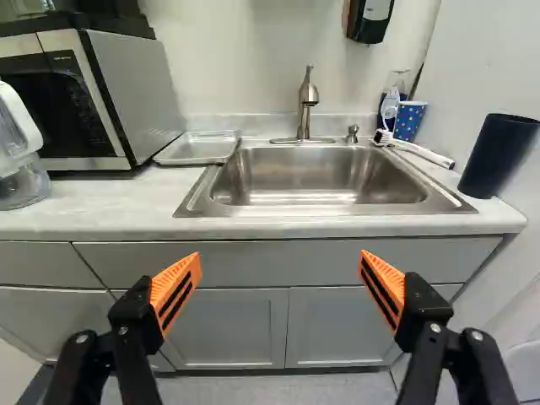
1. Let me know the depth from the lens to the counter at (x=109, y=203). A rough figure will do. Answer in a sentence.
The counter at (x=109, y=203) sits 45 cm from the camera.
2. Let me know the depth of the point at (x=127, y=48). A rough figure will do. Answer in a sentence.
The point at (x=127, y=48) lies at roughly 49 cm from the camera.
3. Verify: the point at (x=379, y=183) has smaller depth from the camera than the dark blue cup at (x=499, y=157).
no
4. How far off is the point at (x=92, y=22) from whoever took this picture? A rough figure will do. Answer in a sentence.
The estimated depth of the point at (x=92, y=22) from the camera is 41 cm.
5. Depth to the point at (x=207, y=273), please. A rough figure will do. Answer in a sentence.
The camera sees the point at (x=207, y=273) at a depth of 46 cm.
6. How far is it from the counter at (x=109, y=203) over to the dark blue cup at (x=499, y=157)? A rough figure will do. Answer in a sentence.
The direct distance between the counter at (x=109, y=203) and the dark blue cup at (x=499, y=157) works out to 83 cm.
